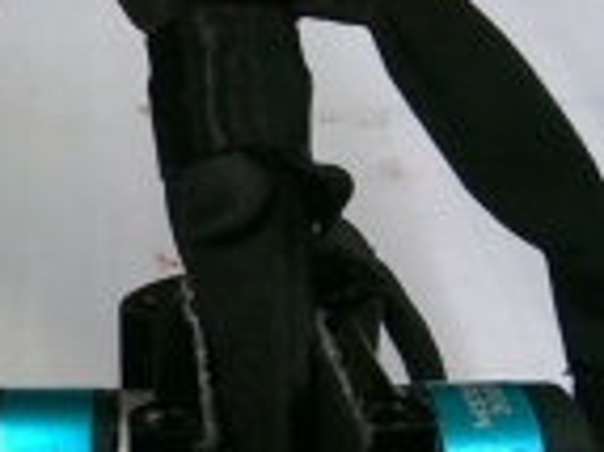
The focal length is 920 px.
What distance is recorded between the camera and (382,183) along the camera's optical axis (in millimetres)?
384

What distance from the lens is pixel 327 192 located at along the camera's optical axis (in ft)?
0.30

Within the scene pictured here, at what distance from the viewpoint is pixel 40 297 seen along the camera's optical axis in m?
0.32

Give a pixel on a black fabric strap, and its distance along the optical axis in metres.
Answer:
(247, 196), 0.086 metres

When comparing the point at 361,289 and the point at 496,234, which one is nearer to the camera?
the point at 361,289

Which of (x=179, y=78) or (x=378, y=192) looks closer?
(x=179, y=78)

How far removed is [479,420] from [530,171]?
2.8 centimetres

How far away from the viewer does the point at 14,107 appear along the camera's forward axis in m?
0.40

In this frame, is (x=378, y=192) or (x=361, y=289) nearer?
(x=361, y=289)

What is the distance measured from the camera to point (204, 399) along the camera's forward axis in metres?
0.08

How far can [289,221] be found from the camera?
88 mm

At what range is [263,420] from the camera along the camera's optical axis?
8.6 cm

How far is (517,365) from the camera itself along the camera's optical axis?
31.6 cm

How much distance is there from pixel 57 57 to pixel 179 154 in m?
0.37

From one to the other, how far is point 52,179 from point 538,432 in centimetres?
30.9

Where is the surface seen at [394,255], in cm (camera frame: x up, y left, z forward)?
(-1.2, -3.2, 35.0)

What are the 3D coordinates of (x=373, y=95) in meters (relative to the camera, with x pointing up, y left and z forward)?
(0.058, -0.030, 0.432)

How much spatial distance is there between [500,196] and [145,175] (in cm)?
28.6
